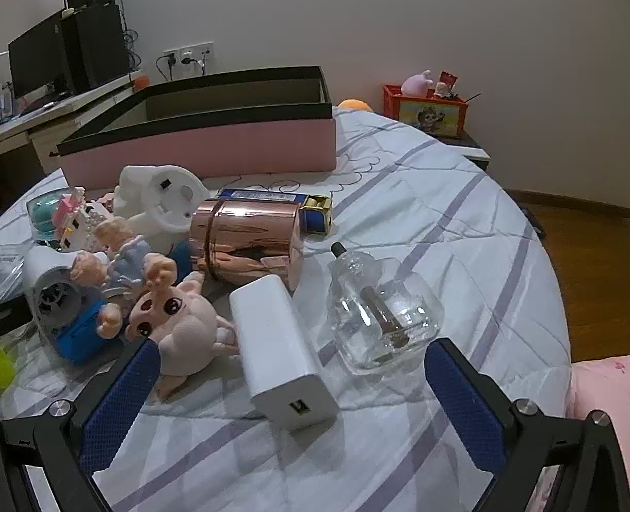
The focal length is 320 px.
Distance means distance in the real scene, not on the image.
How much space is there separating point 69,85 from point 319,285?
140.6cm

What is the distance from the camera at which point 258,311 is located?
112 millimetres

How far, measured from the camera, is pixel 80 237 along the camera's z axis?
0.151 metres

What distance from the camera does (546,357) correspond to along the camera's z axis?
0.123 m

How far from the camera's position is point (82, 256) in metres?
0.105

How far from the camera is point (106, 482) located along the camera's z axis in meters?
0.080

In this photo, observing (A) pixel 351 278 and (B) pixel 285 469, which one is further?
(A) pixel 351 278

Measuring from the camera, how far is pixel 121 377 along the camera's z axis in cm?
7.5

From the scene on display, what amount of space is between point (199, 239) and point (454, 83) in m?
1.468

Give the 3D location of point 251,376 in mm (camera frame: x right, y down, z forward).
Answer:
(-20, 38, 94)

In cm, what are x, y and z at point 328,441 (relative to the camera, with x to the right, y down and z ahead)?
(0.6, 6.9, 10.4)

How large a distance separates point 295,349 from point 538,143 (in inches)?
72.57

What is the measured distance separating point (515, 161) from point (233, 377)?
70.54 inches

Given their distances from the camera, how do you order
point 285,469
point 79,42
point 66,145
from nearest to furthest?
point 285,469 < point 66,145 < point 79,42

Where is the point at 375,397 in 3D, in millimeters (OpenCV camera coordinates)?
(25, 57, 118)

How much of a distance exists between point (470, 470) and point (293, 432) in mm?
71

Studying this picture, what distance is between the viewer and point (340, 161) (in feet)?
0.905

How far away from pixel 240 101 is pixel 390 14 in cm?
106.2

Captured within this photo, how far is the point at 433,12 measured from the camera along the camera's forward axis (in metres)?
0.983

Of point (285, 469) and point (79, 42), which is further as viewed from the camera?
point (79, 42)

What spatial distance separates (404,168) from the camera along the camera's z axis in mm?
264

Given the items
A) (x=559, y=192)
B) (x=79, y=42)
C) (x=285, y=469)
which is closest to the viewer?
(x=285, y=469)

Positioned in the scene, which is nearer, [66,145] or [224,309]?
[224,309]
